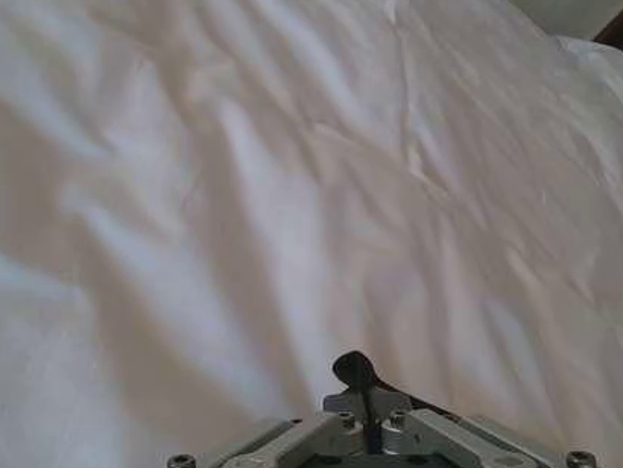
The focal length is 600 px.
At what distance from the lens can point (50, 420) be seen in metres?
0.17

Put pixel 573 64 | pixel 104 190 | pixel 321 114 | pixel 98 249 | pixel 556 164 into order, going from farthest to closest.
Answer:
pixel 573 64 → pixel 556 164 → pixel 321 114 → pixel 104 190 → pixel 98 249

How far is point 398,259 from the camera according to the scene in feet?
1.02

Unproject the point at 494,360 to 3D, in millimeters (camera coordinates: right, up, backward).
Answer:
(96, -66, -306)

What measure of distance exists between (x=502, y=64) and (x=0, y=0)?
726mm

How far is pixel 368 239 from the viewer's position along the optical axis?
309mm

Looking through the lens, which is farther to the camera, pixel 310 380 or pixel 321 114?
pixel 321 114

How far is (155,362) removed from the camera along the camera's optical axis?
0.21 meters

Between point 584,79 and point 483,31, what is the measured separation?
44.0 centimetres

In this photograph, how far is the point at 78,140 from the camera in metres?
0.25

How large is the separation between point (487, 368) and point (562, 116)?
26.69 inches

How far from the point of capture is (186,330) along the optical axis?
22.5 centimetres

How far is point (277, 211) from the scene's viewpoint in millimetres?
293

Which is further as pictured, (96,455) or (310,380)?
(310,380)

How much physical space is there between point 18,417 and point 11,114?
125mm

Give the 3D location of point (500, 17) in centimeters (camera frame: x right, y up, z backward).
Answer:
(33.7, 38.4, -107.3)

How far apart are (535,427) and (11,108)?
28.3 cm

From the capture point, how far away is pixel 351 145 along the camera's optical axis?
1.279ft

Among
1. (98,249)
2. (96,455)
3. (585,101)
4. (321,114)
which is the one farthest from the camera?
(585,101)

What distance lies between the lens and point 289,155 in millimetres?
323

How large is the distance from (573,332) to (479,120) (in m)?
0.25

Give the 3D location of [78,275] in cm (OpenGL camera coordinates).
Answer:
(-8.1, -1.5, -21.1)

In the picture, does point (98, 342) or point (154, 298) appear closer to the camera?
point (98, 342)
